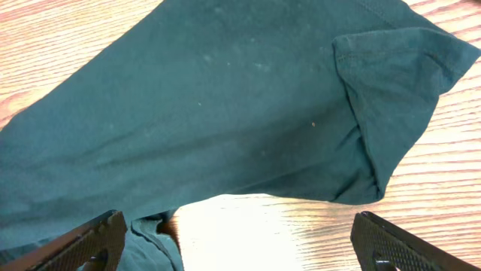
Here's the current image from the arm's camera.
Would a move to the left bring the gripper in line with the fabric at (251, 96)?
no
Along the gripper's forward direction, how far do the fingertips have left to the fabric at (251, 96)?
163 millimetres more.
